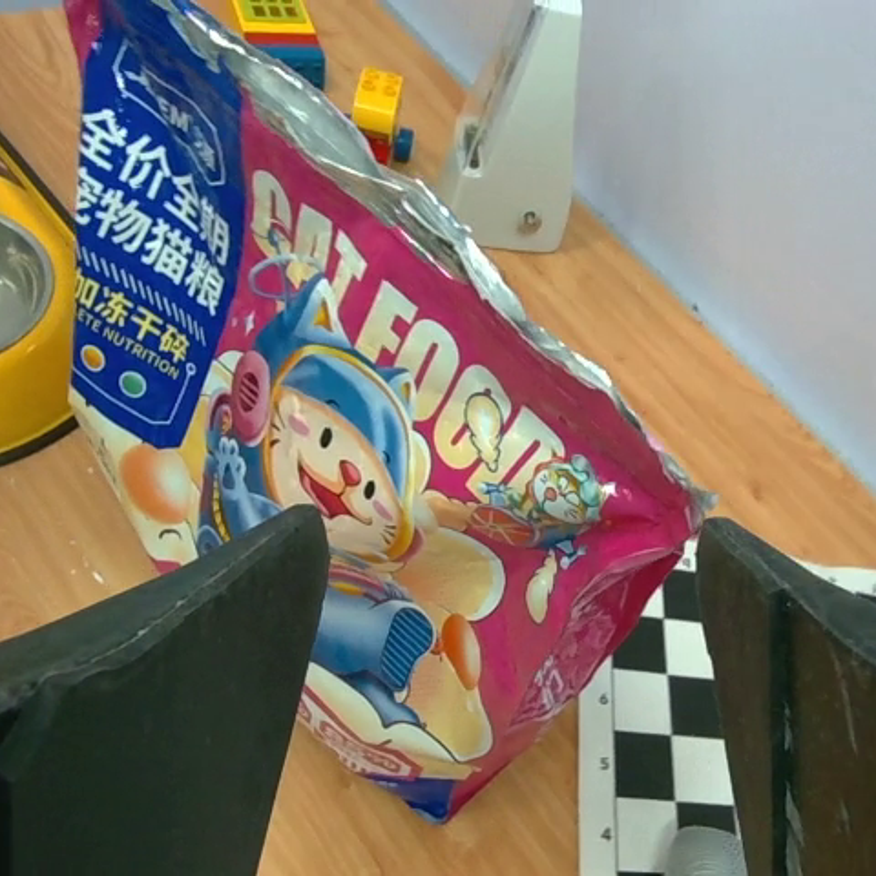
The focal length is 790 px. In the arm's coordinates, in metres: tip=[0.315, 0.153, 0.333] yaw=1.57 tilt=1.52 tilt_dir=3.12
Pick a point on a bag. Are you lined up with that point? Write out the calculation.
Bag: pixel (318, 365)
Spot straight below the gripper: (350, 831)
Gap right in the picture ≈ -0.047 m
Gap up in the picture ≈ 0.099 m
Picture right, in the arm's axes = (cos(yaw), sin(yaw)) = (cos(1.57), sin(1.57)) = (0.001, 1.000)
Picture up, in the arm's axes = (-sin(yaw), cos(yaw)) = (-1.000, 0.001)
Move = gap right * picture right + gap up * picture up = -0.047 * (0.001, 1.000) + 0.099 * (-1.000, 0.001) = (-0.099, -0.047) m
Goal = tip + move = (0.315, 0.153) + (-0.099, -0.047) = (0.216, 0.106) m
Distance to move = sqrt((-0.099)^2 + (-0.047)^2) = 0.110 m
Lined up (within 0.02 m)? 0.110 >= 0.02, so no
